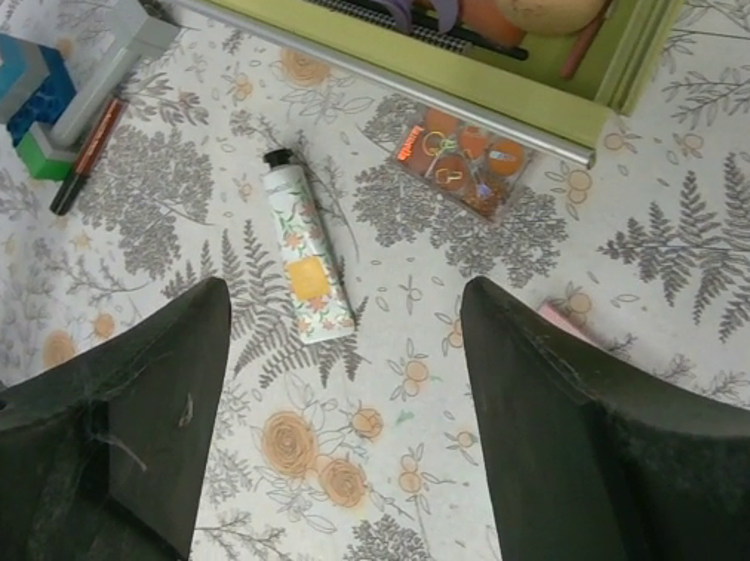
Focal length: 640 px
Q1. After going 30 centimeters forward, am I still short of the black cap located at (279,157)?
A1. Nope.

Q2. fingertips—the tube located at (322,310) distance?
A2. 22.8 centimeters.

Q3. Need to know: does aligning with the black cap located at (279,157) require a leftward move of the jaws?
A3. Yep.

